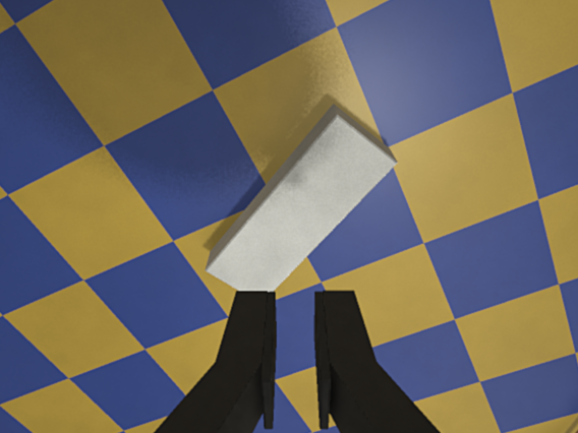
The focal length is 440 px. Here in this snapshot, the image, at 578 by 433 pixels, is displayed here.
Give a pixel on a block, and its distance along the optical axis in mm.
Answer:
(301, 203), 189 mm

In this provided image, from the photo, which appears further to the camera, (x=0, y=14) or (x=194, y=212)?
(x=194, y=212)

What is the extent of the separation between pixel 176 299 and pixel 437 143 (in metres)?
0.15

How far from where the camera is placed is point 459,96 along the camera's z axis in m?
0.18

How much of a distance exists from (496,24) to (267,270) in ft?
0.46

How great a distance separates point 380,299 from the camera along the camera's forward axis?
0.24m

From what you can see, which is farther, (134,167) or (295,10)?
(134,167)

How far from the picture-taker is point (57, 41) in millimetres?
172

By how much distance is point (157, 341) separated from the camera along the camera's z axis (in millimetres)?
252

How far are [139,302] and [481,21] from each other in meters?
0.21

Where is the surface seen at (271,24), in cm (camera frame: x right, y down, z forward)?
(-0.7, -7.5, 16.9)

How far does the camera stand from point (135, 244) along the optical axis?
0.720 feet

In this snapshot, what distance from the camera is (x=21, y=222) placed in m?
0.21

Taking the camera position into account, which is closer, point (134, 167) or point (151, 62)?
point (151, 62)

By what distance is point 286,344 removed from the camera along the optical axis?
25.3 cm

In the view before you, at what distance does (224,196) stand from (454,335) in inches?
6.02

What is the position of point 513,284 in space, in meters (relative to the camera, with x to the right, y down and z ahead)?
(0.118, 0.036, 0.232)

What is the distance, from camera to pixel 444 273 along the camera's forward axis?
0.23 m
